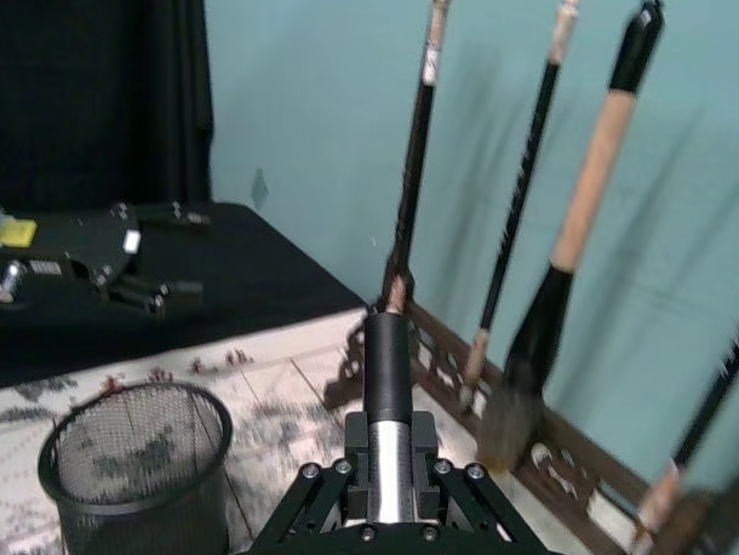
camera-to-spot at pixel (341, 408) distance: 42 cm
spatial distance the spot at pixel (341, 408) to the spot at pixel (589, 161): 29 cm
the spot at pixel (589, 161) depth: 21 cm
